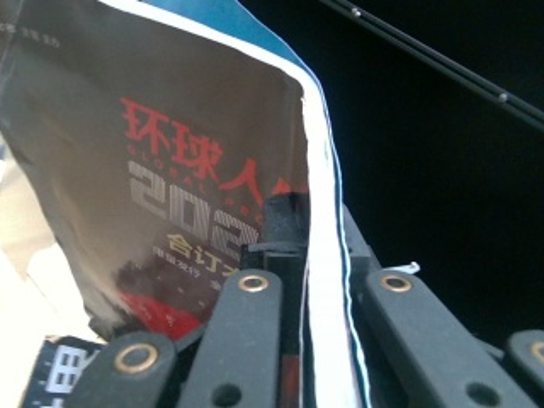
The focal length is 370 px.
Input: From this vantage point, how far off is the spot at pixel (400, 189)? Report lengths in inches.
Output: 47.6 inches.
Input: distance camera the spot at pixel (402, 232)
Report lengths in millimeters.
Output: 1238 millimeters.
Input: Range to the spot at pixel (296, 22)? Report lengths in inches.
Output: 50.4 inches.
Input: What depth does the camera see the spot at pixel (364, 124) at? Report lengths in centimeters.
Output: 122.3 centimeters.
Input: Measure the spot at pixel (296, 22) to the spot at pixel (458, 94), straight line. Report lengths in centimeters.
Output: 58.9 centimeters.
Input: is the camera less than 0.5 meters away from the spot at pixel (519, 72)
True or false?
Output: False.
